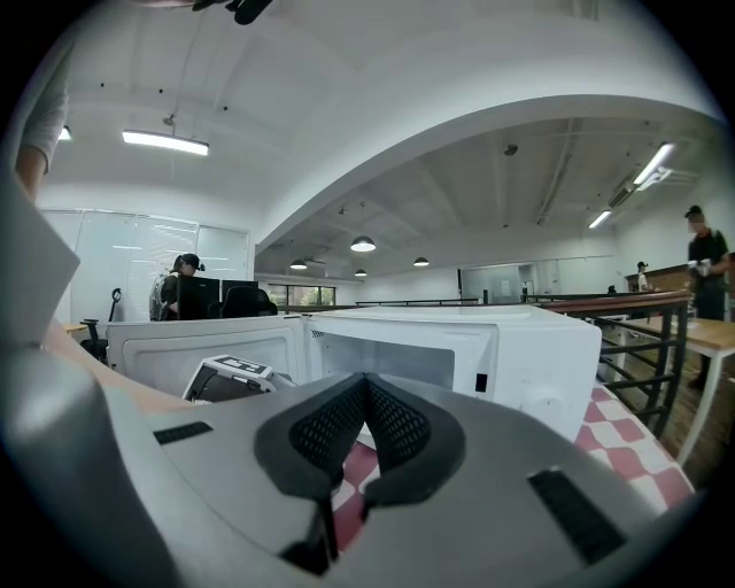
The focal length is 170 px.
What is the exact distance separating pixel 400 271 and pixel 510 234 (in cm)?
378.5

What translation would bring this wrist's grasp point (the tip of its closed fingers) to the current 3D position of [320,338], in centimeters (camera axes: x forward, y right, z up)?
(26.6, -9.9, -5.0)

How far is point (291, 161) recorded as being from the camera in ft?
7.554

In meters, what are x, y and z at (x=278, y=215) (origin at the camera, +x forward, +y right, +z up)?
(2.391, -1.393, 1.189)

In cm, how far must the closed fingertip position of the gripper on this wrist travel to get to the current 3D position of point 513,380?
15.2

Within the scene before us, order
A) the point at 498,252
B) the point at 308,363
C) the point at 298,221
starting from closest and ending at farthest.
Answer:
1. the point at 308,363
2. the point at 298,221
3. the point at 498,252

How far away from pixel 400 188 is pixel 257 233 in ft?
10.189

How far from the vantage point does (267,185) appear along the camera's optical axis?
296.1 centimetres

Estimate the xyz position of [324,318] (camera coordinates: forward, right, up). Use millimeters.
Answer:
(324, -84, -51)

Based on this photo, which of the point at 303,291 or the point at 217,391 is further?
the point at 303,291

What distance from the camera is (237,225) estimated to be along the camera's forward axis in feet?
8.720

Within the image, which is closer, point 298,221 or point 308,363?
point 308,363

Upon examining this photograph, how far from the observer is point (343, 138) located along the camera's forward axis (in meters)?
1.482

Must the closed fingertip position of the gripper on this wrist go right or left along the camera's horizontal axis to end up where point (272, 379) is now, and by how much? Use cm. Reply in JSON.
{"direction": "left", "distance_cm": 8.9}

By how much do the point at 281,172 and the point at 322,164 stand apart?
1410mm

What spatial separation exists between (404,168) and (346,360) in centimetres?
353.9

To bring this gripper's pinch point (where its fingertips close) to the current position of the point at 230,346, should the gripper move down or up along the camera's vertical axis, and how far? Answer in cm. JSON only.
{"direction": "down", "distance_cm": 3.9}

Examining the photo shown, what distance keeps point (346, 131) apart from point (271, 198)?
200.5 centimetres

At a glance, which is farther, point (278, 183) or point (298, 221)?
point (278, 183)

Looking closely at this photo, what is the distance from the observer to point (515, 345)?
0.129 metres

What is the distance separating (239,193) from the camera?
2625 millimetres

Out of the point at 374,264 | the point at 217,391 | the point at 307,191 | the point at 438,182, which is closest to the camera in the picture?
the point at 217,391

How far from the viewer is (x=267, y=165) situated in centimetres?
266.0

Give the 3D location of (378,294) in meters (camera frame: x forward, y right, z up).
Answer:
(6.183, 0.361, -0.096)

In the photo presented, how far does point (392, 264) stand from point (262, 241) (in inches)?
164.15

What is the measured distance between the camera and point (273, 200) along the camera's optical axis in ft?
8.681

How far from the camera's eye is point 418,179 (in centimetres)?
314.0
